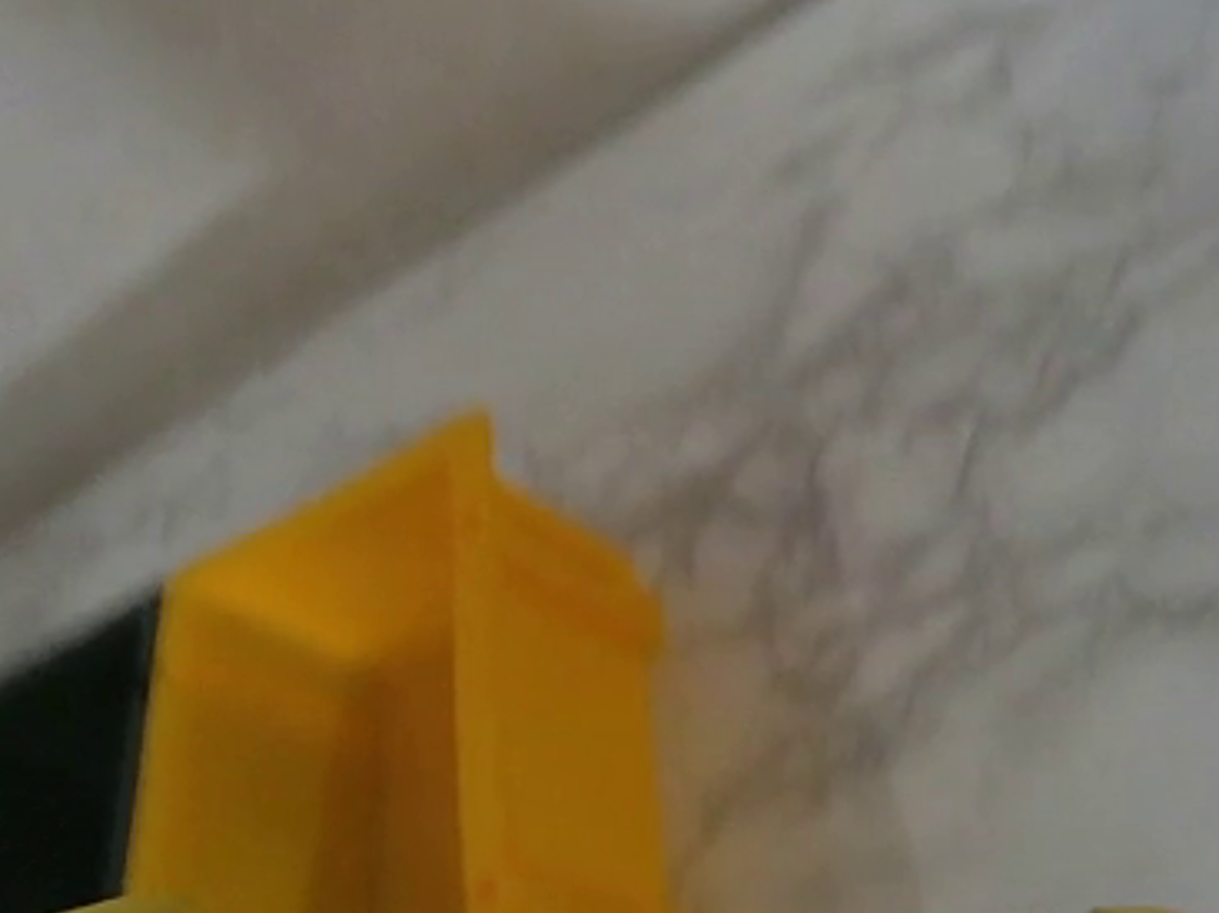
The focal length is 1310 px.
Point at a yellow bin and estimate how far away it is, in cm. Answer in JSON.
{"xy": [403, 761], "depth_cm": 39.5}
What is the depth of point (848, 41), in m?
0.42
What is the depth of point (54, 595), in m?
0.59
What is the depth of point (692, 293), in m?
0.42
